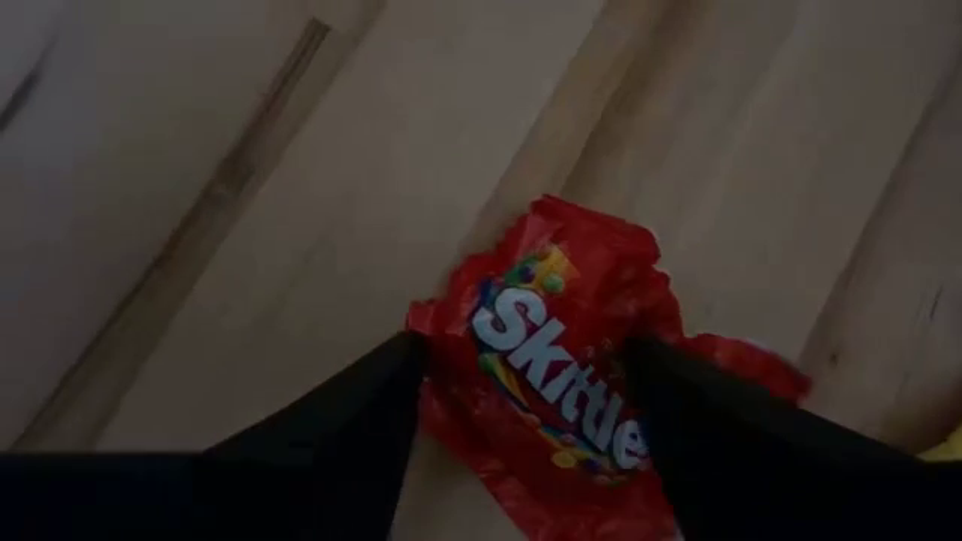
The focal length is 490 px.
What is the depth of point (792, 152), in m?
0.127
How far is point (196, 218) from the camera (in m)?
0.099
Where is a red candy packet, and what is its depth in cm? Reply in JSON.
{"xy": [559, 293], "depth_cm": 9.4}
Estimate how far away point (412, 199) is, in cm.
10.8
